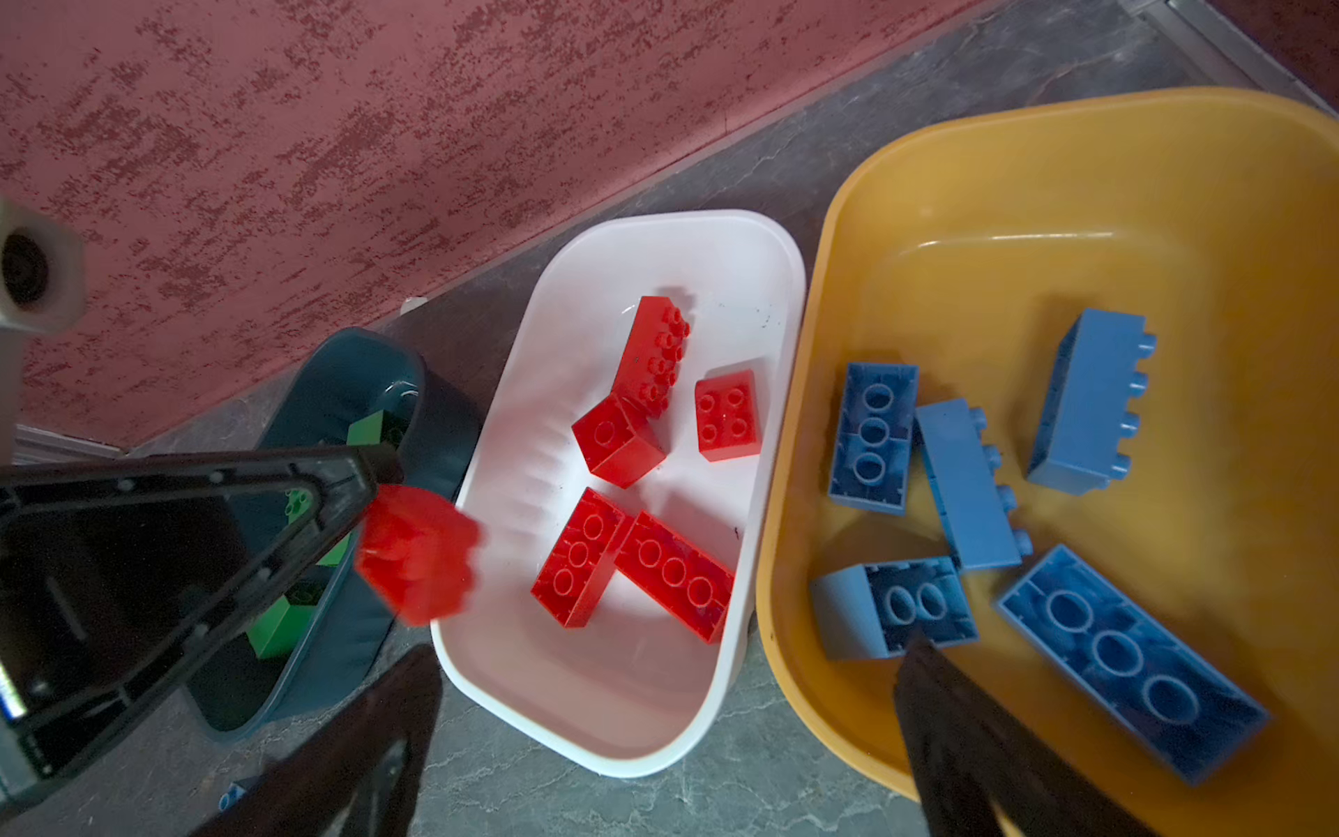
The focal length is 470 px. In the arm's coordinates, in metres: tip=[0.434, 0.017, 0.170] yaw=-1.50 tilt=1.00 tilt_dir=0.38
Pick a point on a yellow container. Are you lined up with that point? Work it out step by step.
Yellow container: at (1155, 204)
Going straight down, the gripper lands at: (765, 665)
Offset right in the picture ≈ 0.178 m
Offset up in the picture ≈ 0.164 m
Picture right, in the arm's axes = (cos(yaw), sin(yaw)) = (cos(-1.50), sin(-1.50)) = (0.071, -0.997)
Picture up, in the arm's axes = (-sin(yaw), cos(yaw)) = (0.997, 0.071)
Move = offset right · picture right + offset up · picture up = 0.178 · (0.071, -0.997) + 0.164 · (0.997, 0.071) = (0.176, -0.166) m
Goal = tip + move = (0.434, 0.017) + (0.176, -0.166) = (0.610, -0.149) m
Distance to move = √(0.176² + (-0.166)²) = 0.242 m
Lined up (within 0.02 m)? 0.242 ≥ 0.02, so no
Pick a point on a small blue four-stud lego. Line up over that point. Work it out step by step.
Small blue four-stud lego: at (973, 503)
Going straight down, the gripper lands at: (765, 665)
Offset right in the picture ≈ 0.080 m
Offset up in the picture ≈ 0.050 m
Picture right, in the arm's axes = (cos(yaw), sin(yaw)) = (cos(-1.50), sin(-1.50)) = (0.071, -0.997)
Picture up, in the arm's axes = (-sin(yaw), cos(yaw)) = (0.997, 0.071)
Move = offset right · picture right + offset up · picture up = 0.080 · (0.071, -0.997) + 0.050 · (0.997, 0.071) = (0.056, -0.076) m
Goal = tip + move = (0.434, 0.017) + (0.056, -0.076) = (0.490, -0.059) m
Distance to move = √(0.056² + (-0.076)²) = 0.094 m
Lined up before the move (within 0.02 m)? 0.094 ≥ 0.02, so no
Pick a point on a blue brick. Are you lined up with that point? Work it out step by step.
Blue brick: at (1151, 681)
Going straight down, the gripper lands at: (765, 665)
Offset right in the picture ≈ 0.116 m
Offset up in the picture ≈ -0.006 m
Picture right, in the arm's axes = (cos(yaw), sin(yaw)) = (cos(-1.50), sin(-1.50)) = (0.071, -0.997)
Picture up, in the arm's axes = (-sin(yaw), cos(yaw)) = (0.997, 0.071)
Move = offset right · picture right + offset up · picture up = 0.116 · (0.071, -0.997) + (-0.006) · (0.997, 0.071) = (0.002, -0.116) m
Goal = tip + move = (0.434, 0.017) + (0.002, -0.116) = (0.436, -0.099) m
Distance to move = √(0.002² + (-0.116)²) = 0.116 m
Lined up (within 0.02 m)? 0.116 ≥ 0.02, so no
